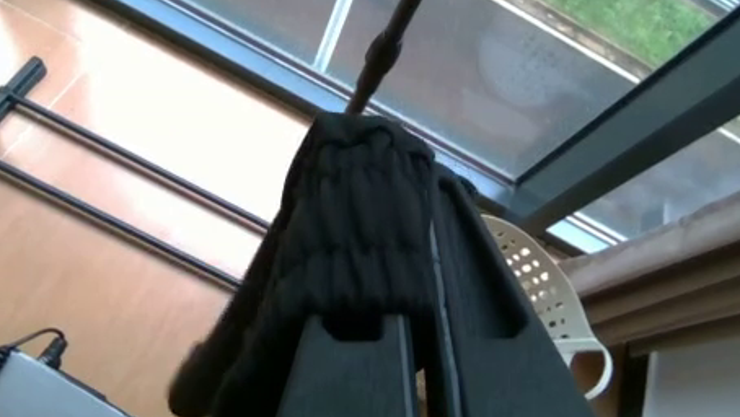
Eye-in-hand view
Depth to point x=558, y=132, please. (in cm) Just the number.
129.2
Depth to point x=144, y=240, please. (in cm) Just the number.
116.0
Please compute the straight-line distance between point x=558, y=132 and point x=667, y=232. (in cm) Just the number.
34.6
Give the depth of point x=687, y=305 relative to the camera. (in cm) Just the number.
109.9
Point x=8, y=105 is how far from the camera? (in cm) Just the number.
116.2
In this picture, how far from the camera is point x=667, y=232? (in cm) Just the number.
108.7
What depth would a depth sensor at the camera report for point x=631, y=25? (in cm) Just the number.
99.8
